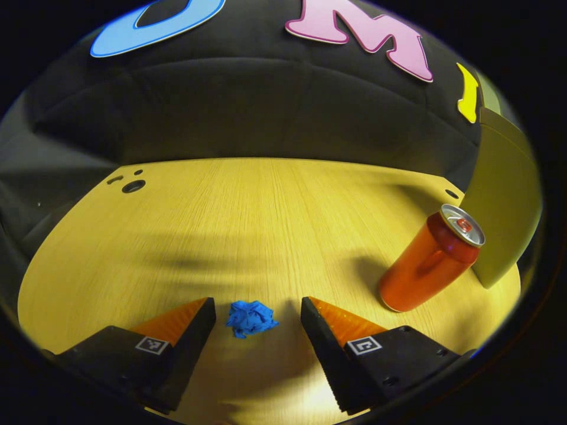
What's the z-distance of the surface at [412, 241] from the camera?
Around 14.2 centimetres.
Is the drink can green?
No, the can is red-orange.
Tell me if the counter at [255, 224] is nearer to the camera than 10 centimetres. True or false?
False.
Say the depth of the surface at [117, 215].
Around 21.5 centimetres.
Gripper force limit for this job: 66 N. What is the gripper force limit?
The gripper force limit is 66 N.
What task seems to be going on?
The gripper seems to be about to pick up a crumpled blue item from the table.
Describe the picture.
A gripper with black and orange fingers is poised around a crumpled blue item on a light wooden table, with a red-orange can to the right and colorful letters on a dark backdrop.
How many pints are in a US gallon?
8 pints
